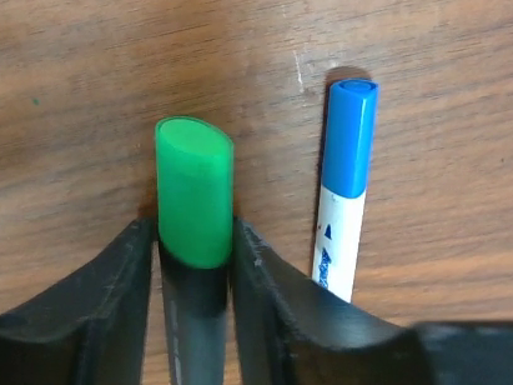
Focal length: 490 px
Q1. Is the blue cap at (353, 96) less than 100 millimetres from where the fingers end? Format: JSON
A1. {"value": true}

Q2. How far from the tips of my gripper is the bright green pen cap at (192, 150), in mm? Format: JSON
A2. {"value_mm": 36}

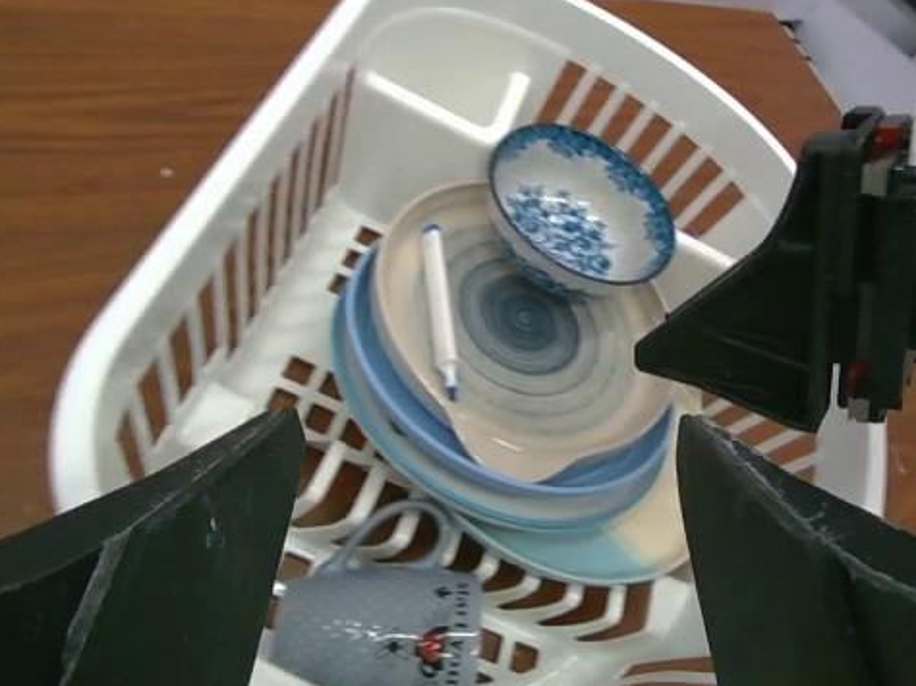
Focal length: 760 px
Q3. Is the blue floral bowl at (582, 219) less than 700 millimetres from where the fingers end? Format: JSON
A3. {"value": true}

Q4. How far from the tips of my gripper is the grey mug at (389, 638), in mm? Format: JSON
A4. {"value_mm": 212}

